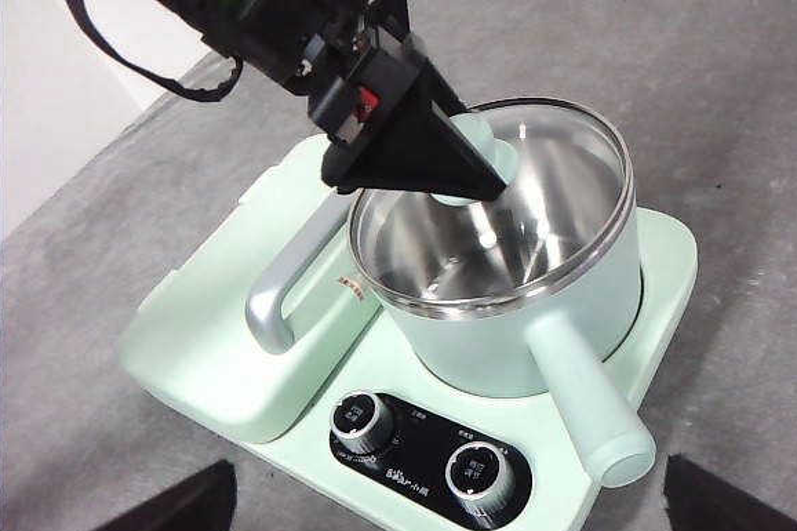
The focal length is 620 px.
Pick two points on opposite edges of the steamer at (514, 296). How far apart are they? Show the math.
Physical span ≈ 14.4 cm
Endpoints: (384, 306), (640, 287)
Apparent span = √((640 - 384)² + (306 - 287)²) = 257 px
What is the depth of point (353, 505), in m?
0.358
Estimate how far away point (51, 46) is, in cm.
86.6
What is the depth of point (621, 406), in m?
0.261
